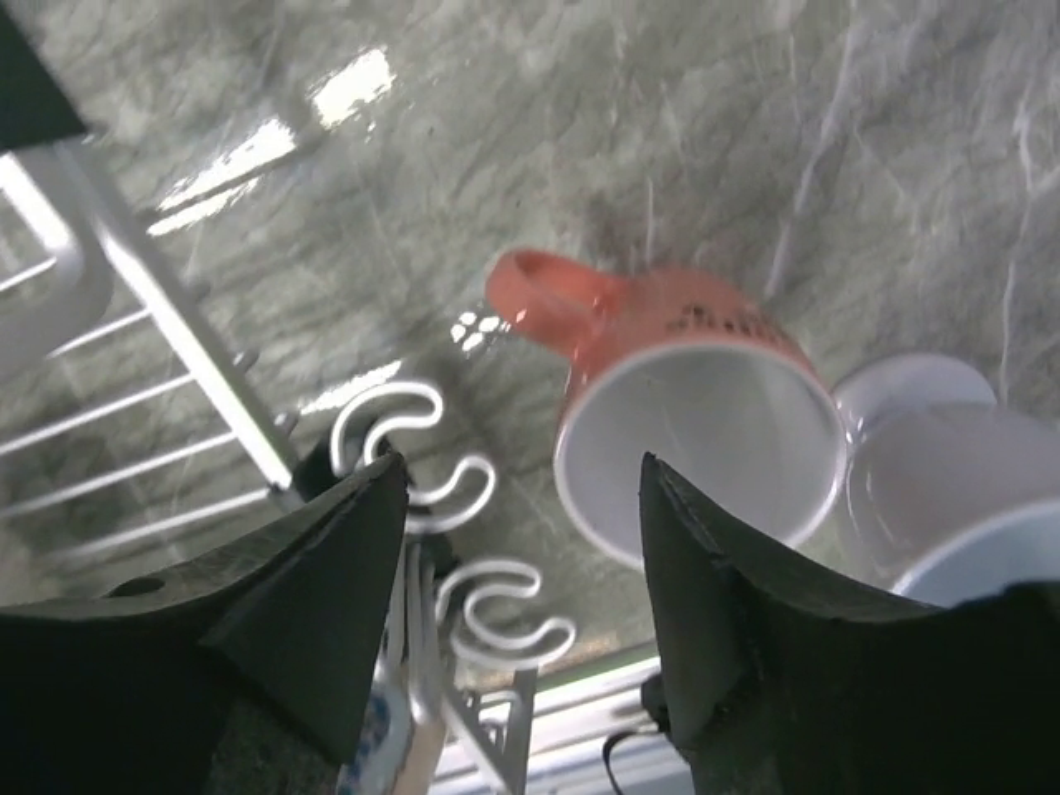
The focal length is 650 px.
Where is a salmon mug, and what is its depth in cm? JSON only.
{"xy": [686, 376], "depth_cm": 24.0}
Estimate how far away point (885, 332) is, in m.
0.227
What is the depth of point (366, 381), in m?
0.252
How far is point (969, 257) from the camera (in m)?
0.212
